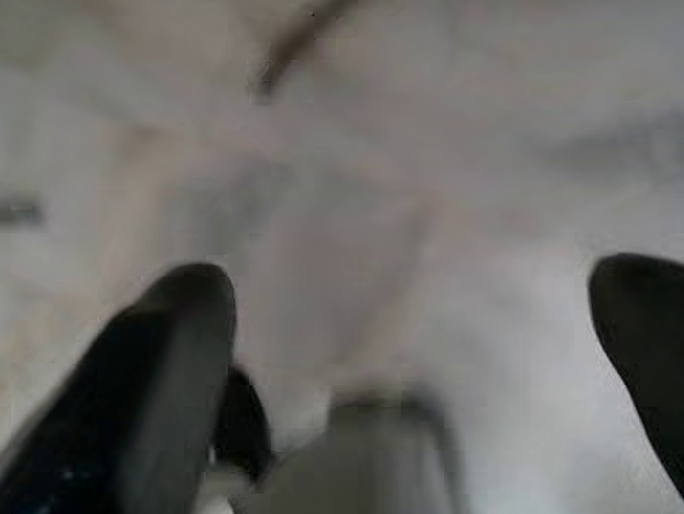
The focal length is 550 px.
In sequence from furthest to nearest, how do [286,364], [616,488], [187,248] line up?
[187,248] > [286,364] > [616,488]

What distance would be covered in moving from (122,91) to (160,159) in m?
0.13

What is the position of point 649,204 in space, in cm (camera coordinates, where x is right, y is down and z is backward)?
(33.6, -5.7, -58.3)

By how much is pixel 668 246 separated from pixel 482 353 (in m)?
0.23

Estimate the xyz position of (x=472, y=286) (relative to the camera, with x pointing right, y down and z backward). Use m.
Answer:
(0.147, 0.034, -0.614)

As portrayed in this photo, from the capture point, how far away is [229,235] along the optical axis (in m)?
0.76

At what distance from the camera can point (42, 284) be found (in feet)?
2.76

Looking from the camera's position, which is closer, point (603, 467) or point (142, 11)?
point (603, 467)

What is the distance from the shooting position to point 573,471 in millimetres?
568

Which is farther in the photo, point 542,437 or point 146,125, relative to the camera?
point 146,125

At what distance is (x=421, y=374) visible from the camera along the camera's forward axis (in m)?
0.61

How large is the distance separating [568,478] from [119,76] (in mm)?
837

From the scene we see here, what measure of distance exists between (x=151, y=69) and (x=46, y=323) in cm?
41.8

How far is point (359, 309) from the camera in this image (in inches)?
25.42

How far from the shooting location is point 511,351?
1.950 ft

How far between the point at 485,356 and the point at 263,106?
0.47m

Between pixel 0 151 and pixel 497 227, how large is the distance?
789 mm

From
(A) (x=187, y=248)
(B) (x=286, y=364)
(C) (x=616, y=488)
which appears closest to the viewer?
(C) (x=616, y=488)

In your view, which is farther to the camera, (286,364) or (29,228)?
(29,228)

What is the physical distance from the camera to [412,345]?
2.042 feet

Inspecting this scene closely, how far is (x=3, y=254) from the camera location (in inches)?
34.10

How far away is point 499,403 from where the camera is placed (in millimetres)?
591

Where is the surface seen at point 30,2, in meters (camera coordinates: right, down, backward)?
(-0.512, -0.419, -0.903)
